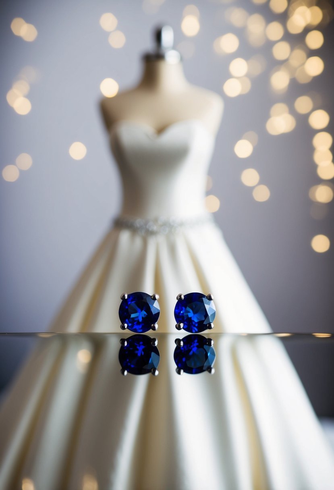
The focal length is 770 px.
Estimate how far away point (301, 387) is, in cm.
169.5
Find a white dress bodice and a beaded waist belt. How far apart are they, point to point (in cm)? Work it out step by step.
White dress bodice: at (162, 167), depth: about 233.1 cm
Beaded waist belt: at (161, 224), depth: about 231.8 cm
Difference in the image plane: about 17.1 cm
Depth difference = 233.1 - 231.8 = 1.3 cm
Distance = sqrt(difference in the image plane^2 + depth difference^2) = sqrt(17.1^2 + 1.3^2) = 17.1 cm
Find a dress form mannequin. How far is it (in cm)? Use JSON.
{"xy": [163, 93], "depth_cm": 237.6}
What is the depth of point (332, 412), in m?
1.65
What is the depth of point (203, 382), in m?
1.70
